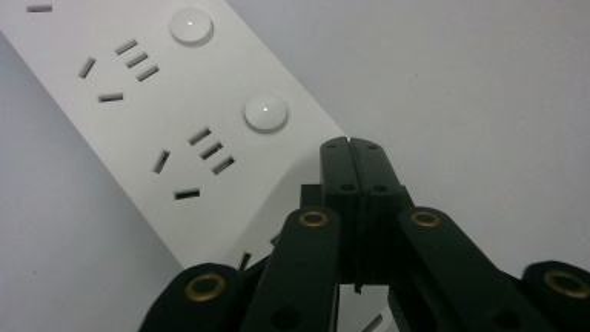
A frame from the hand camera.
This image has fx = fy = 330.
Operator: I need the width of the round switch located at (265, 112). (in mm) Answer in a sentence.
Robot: From the image, the width of the round switch located at (265, 112) is estimated at 14 millimetres.
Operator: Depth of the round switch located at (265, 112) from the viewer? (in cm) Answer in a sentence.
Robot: From the lens, the round switch located at (265, 112) is about 11.3 centimetres away.
